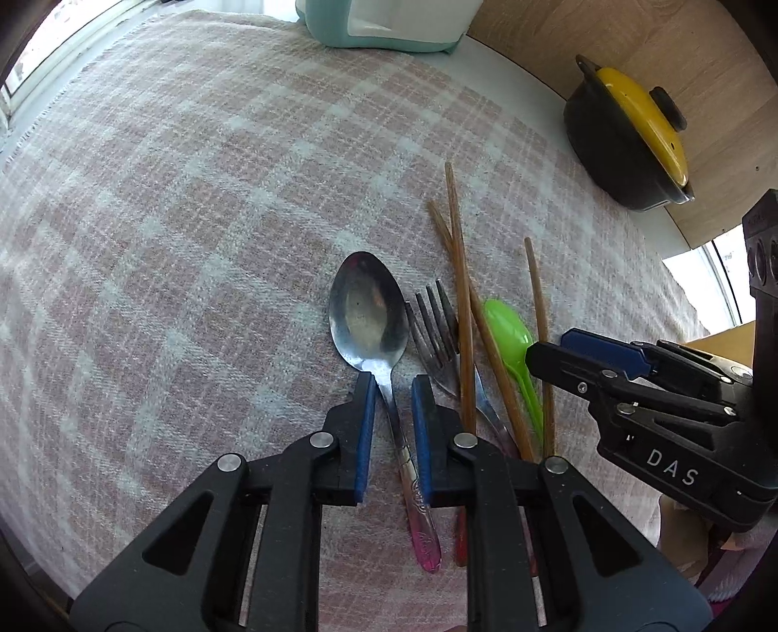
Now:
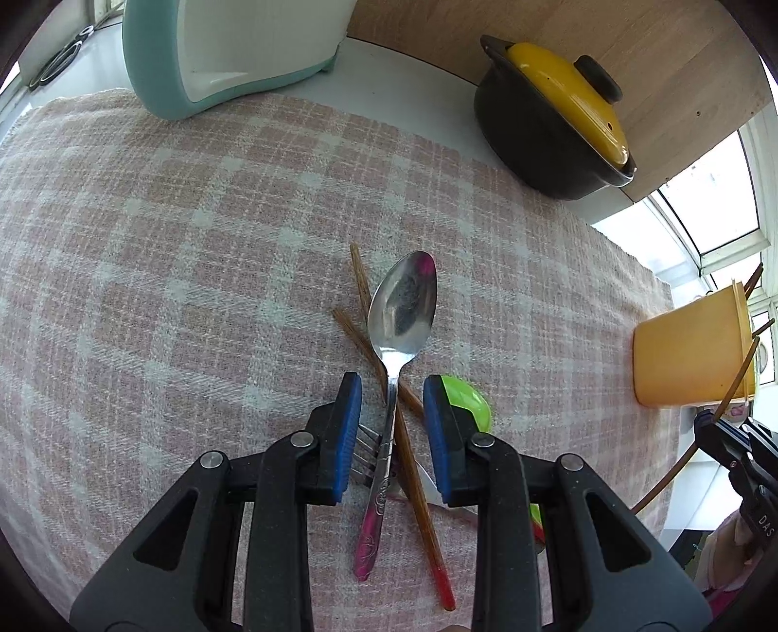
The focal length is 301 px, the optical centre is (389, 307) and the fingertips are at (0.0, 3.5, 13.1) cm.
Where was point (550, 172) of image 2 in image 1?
[620, 177]
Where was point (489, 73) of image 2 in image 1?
[579, 87]
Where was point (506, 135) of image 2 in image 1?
[587, 138]
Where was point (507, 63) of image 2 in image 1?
[596, 79]
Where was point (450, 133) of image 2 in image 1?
[542, 129]
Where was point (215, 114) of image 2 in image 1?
[357, 53]
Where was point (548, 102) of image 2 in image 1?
[625, 116]
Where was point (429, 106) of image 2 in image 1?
[527, 103]
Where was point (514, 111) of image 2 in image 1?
[596, 118]
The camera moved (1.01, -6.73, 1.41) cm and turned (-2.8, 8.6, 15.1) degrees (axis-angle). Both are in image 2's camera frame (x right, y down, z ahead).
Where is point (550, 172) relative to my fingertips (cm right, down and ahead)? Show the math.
Same point in image 1: (620, 177)
Lens distortion: too large to triangulate
Depth by eye ~ 19.8 cm
Right of the camera ~ 12.8 cm
Down from the camera ~ -10.8 cm
Offset = (right, down, depth) - fingertips = (12.8, -10.8, 19.8) - (0.0, 3.5, 13.1) = (12.8, -14.3, 6.7) cm
Between the fingers? no
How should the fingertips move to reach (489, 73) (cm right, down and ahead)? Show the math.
Same point in image 1: (579, 87)
Lens distortion: too large to triangulate
Depth by eye ~ 18.6 cm
Right of the camera ~ 8.4 cm
Down from the camera ~ -19.8 cm
Offset = (right, down, depth) - fingertips = (8.4, -19.8, 18.6) - (0.0, 3.5, 13.1) = (8.4, -23.3, 5.5) cm
Between the fingers? no
